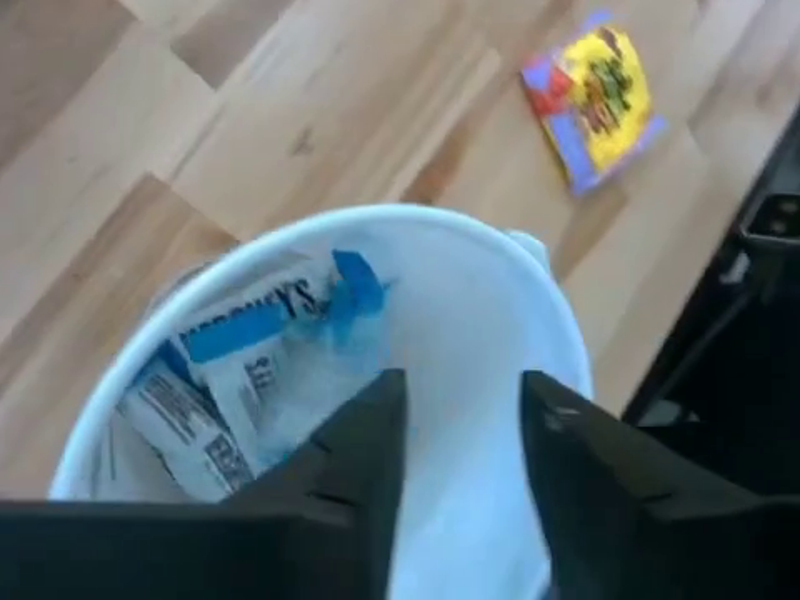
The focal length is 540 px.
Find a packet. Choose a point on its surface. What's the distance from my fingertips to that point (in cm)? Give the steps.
Where the fingertips would meet: pixel (470, 399), depth: about 11.0 cm
Packet: pixel (585, 80), depth: about 28.7 cm
Forward = object depth - fingertip depth = 28.7 - 11.0 = 17.7 cm
Right of the fingertips: about 7.8 cm
Down from the fingertips: about -13.9 cm
Straight-line distance = sqrt(forward^2 + right^2 + down^2) = sqrt(17.7^2 + 7.8^2 + (-13.9)^2) = 23.8 cm
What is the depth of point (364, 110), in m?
0.236
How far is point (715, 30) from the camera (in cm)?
35.5
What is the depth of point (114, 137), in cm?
18.8
